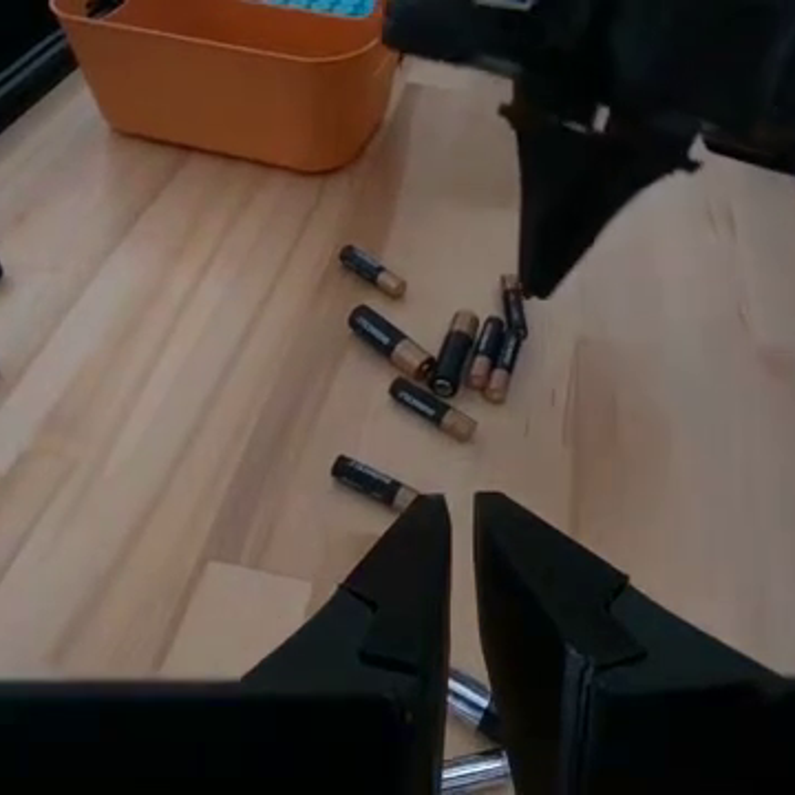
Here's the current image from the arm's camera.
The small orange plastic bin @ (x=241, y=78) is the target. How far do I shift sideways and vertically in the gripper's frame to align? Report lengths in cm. 9.4 centimeters to the left, 9.1 centimeters up.
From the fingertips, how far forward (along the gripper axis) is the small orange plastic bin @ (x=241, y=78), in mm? Roughly 347 millimeters.
